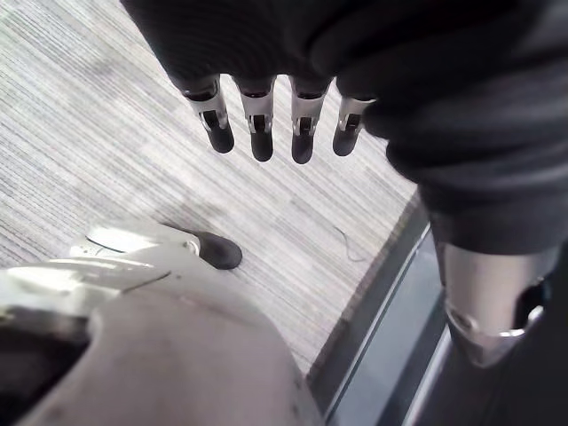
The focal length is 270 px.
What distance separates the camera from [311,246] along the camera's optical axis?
0.601m

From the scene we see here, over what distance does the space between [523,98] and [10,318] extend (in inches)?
6.04

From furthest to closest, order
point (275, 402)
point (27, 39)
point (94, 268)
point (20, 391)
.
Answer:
point (27, 39) > point (94, 268) > point (275, 402) > point (20, 391)

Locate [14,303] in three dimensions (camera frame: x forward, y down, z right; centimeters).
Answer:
(10.0, 3.1, -10.4)

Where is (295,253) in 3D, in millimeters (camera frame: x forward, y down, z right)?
(591, 71, 4)

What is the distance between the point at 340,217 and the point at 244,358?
52.8 centimetres

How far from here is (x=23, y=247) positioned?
1.542 feet

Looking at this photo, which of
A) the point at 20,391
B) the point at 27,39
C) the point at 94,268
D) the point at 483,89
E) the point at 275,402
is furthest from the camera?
the point at 27,39

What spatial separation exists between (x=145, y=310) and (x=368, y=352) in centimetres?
47.7

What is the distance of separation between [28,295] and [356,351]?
50.2 cm

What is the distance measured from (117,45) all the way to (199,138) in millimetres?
228

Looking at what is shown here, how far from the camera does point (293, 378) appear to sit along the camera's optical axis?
13.7 cm

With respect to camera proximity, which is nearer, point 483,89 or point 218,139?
point 483,89

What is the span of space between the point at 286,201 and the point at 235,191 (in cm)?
11.0

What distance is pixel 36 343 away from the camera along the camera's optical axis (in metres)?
0.083

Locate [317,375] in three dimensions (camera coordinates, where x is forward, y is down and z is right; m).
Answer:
(0.590, 0.337, 0.052)

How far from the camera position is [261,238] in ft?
1.887

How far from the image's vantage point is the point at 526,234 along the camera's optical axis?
0.063m

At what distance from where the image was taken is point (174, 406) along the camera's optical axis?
8.0 centimetres

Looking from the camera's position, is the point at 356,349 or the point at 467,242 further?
the point at 356,349

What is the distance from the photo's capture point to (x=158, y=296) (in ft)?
0.430

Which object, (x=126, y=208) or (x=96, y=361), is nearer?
(x=96, y=361)

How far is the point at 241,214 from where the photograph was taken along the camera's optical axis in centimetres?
56.7
